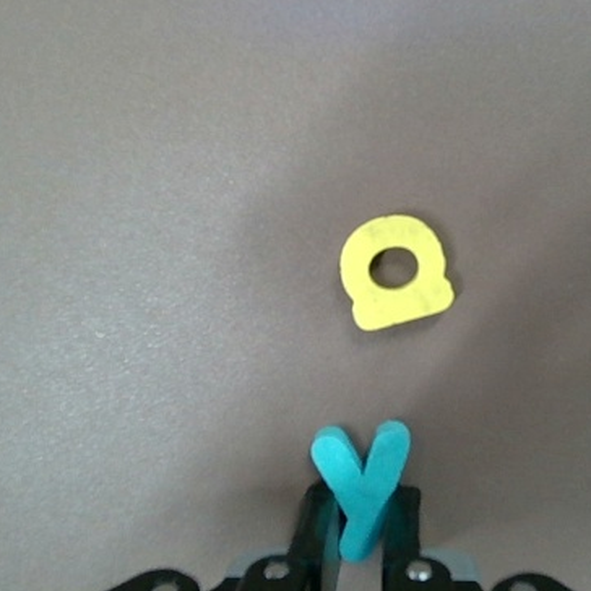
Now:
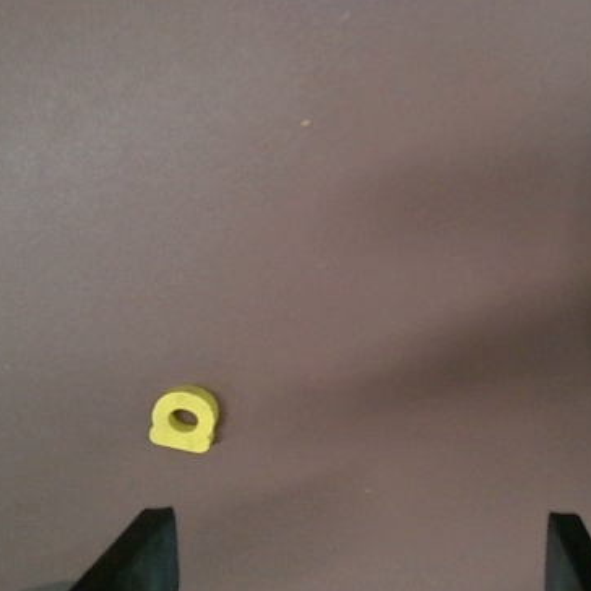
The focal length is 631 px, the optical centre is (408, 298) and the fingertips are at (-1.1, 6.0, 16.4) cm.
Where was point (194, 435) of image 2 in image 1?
[421, 286]
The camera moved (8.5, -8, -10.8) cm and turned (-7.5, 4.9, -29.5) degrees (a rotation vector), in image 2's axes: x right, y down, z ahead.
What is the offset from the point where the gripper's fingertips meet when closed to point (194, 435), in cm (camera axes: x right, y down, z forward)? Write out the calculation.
Same point in image 1: (421, 286)
Lens distortion: small
Corrected for the turn = (421, 286) rotated by (7.5, -4.9, 29.5) degrees = (394, 201)
Disparity in y = 201 − 435 = -234 px
Pixels from centre = 201 − 298 = -97 px
Depth = (focal length × move down − pixels from centre × move ahead) ÷ disparity = (631 × (-8) − (-97) × (-10.8)) ÷ (-234) = (-5048 − 1047.6) ÷ (-234) = -6095.6 ÷ (-234) = 26.0 cm
Right of the camera = (x − centre x) × depth ÷ focal length = (194 − 408) × 26.0 ÷ 631 = -8.8 cm
Down from the camera = (y − centre y) × depth ÷ focal length = (435 − 298) × 26.0 ÷ 631 = 5.6 cm
From the fingertips = (right, down, depth) − fingertips = (-8.8, 5.6, 26.0) − (-1.1, 6.0, 16.4) = (-7.7, -0.4, 9.6) cm
If I closed now, would that point be between the fingertips? no
